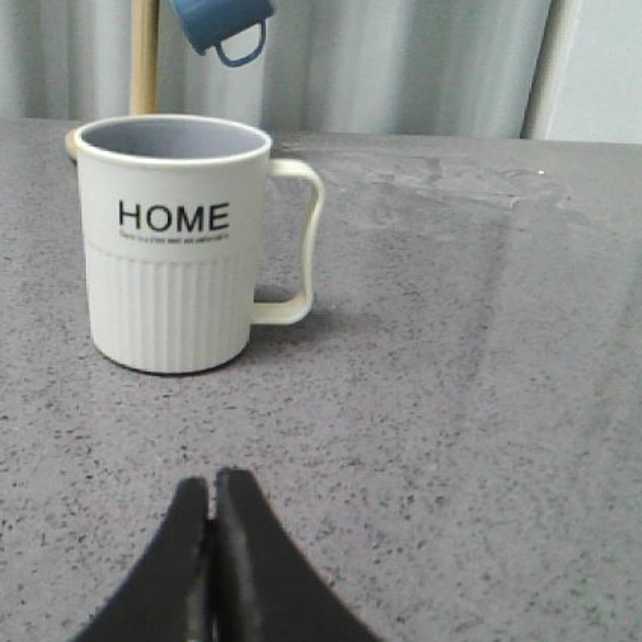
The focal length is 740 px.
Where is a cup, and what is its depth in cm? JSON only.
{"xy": [172, 183], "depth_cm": 28.2}
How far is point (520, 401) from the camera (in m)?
0.321
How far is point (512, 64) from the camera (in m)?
0.752
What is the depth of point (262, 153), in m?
0.299
